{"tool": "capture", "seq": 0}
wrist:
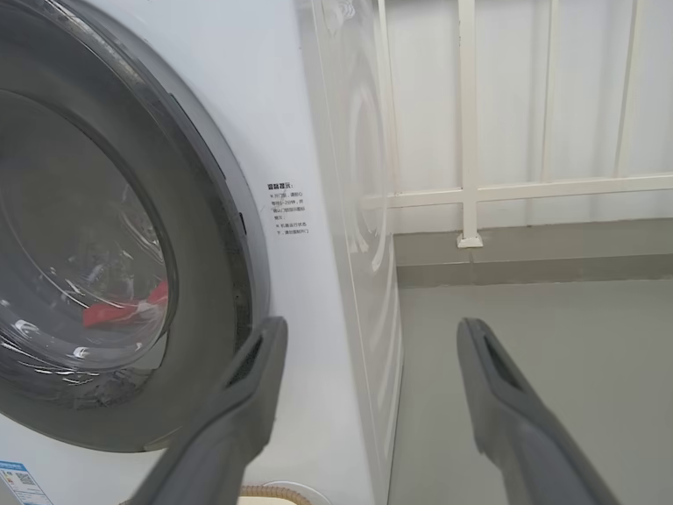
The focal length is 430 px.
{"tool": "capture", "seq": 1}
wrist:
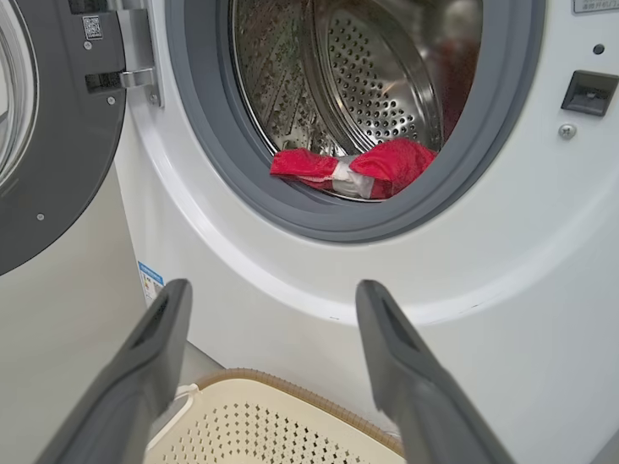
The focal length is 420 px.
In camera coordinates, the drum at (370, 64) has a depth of 72.7 cm.
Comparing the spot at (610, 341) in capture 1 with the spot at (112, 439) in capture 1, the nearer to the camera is the spot at (112, 439) in capture 1.
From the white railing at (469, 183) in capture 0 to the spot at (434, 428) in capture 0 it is 80.1 cm.
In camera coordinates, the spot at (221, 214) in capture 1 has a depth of 50.2 cm.
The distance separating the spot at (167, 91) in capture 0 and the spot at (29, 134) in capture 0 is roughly 25.4 cm.
